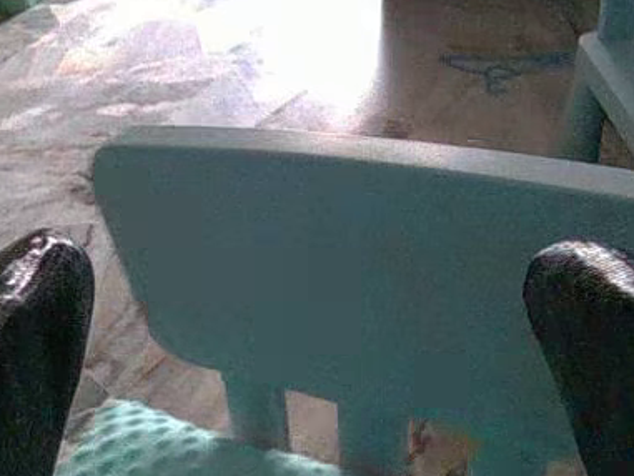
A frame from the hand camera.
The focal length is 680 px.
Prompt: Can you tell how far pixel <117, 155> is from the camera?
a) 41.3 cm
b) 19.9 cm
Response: a

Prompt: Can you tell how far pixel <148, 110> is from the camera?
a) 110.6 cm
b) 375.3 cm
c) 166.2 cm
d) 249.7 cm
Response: c

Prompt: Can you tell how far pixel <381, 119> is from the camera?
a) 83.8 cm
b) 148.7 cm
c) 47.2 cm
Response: b

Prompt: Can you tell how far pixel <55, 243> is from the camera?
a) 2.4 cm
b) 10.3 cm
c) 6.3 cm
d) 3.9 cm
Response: b

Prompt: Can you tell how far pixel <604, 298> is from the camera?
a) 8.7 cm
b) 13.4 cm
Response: a

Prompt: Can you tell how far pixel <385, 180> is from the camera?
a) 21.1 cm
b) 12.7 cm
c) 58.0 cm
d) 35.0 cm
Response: d

